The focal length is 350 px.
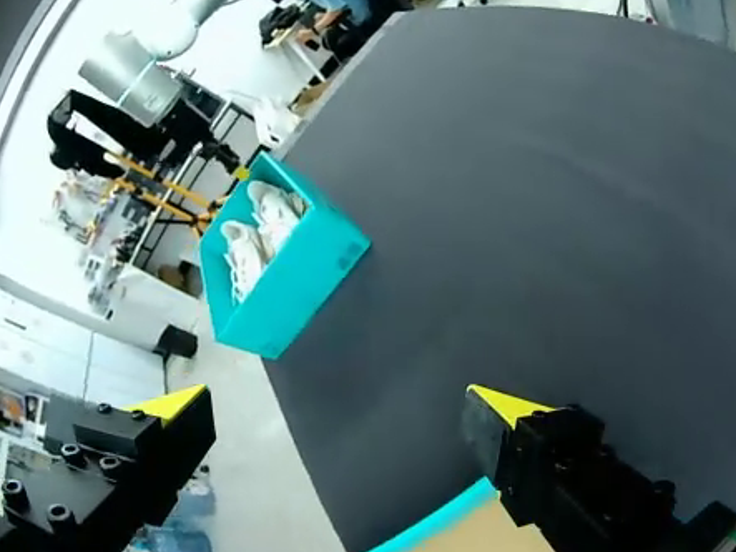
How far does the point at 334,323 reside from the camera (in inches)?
23.46

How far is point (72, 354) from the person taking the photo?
211.2 centimetres

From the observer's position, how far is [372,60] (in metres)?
0.904

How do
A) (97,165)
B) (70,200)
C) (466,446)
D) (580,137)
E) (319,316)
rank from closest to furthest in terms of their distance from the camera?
(466,446)
(580,137)
(319,316)
(97,165)
(70,200)

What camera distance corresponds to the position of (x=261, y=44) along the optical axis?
7.597 ft

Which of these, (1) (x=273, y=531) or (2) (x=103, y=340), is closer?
(1) (x=273, y=531)

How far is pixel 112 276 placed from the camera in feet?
8.821

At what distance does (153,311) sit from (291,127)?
1995mm

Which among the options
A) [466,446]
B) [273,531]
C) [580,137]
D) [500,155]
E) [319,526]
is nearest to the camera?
[466,446]

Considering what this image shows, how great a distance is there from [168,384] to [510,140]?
3.335m

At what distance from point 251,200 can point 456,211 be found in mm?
470

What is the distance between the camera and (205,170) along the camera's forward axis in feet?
9.650

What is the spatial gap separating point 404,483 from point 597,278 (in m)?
0.343

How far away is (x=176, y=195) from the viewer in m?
2.924

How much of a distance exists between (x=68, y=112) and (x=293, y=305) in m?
2.218

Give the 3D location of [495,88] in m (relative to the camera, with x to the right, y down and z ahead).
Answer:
(0.242, -0.337, 0.548)

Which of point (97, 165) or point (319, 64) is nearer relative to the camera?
point (97, 165)

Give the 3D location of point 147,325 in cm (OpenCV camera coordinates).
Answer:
(-201.5, 47.7, 274.9)

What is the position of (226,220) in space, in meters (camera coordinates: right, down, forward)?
(-0.352, -0.138, 0.821)

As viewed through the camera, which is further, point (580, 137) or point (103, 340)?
point (103, 340)

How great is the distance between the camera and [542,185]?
0.433 meters

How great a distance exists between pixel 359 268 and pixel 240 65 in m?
2.853

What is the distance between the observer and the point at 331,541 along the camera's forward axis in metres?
1.209
